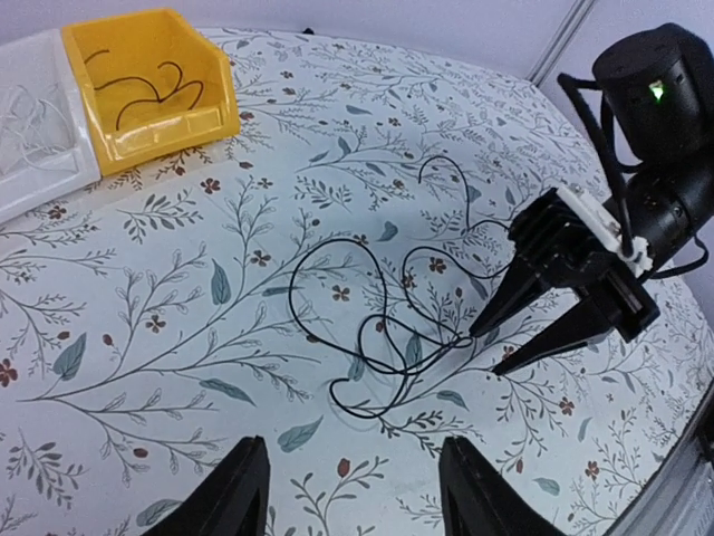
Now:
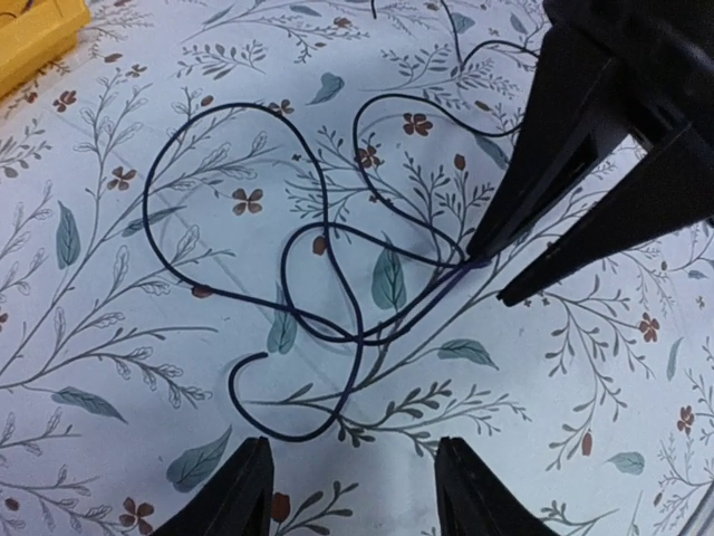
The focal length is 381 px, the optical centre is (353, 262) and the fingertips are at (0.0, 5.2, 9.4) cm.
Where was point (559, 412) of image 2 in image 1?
[503, 442]
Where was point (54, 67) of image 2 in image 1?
[196, 153]
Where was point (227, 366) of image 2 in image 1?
[324, 382]
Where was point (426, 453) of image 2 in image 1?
[426, 449]
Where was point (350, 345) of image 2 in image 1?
[391, 382]
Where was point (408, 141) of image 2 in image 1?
[431, 275]
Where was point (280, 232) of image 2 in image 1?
[359, 315]
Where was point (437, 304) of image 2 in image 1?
[438, 369]
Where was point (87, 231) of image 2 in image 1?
[236, 285]
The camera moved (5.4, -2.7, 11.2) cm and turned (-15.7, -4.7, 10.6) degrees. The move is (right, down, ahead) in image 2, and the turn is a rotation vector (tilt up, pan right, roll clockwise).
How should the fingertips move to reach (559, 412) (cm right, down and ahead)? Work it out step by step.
Match in image 1: (503, 442)
Lens distortion: large, but it has little effect on this depth
Corrected for the turn = (503, 442) rotated by (15.7, 4.7, -10.6) degrees = (548, 300)
Disparity in y = 300 - 412 = -112 px
Pixels from centre = 300 - 262 = 38 px
Depth = (focal length * move down - pixels from centre * move ahead) / disparity = (381 * (-2.7) - 38 * 11.2) / (-112) = (-1028.7 - 425.6) / (-112) = -1454.3 / (-112) = 13.0 cm
Right of the camera ~ 8.3 cm
Down from the camera ~ 6.0 cm
Offset = (right, down, depth) - fingertips = (8.3, 6.0, 13.0) - (0.0, 5.2, 9.4) = (8.3, 0.8, 3.6) cm
Would the fingertips close on that exact spot? no
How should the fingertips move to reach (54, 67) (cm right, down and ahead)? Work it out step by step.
Match in image 1: (196, 153)
Lens distortion: too large to triangulate
Depth ~ 16.7 cm
Right of the camera ~ -19.0 cm
Down from the camera ~ -12.4 cm
Offset = (right, down, depth) - fingertips = (-19.0, -12.4, 16.7) - (0.0, 5.2, 9.4) = (-19.0, -17.6, 7.3) cm
Would the fingertips close on that exact spot? no
